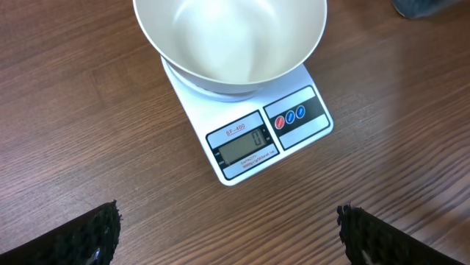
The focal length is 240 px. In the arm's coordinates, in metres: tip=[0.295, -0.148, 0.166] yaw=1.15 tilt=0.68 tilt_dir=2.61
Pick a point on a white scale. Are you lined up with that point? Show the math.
White scale: pixel (252, 129)
Spot straight below the gripper: (219, 197)
Error right in the image ≈ 0.034 m
Error up in the image ≈ 0.073 m
Image right, in the arm's axes = (cos(yaw), sin(yaw)) = (cos(1.15), sin(1.15)) = (0.408, 0.913)
Image up, in the arm's axes = (-sin(yaw), cos(yaw)) = (-0.913, 0.408)
Move = error right × image right + error up × image up = 0.034 × (0.408, 0.913) + 0.073 × (-0.913, 0.408) = (-0.053, 0.061) m
Target = tip + move = (0.295, -0.148) + (-0.053, 0.061) = (0.242, -0.087) m
Length of the move = √((-0.053)² + 0.061²) = 0.081 m
Lined up (within 0.02 m)? 0.081 ≥ 0.02, so no
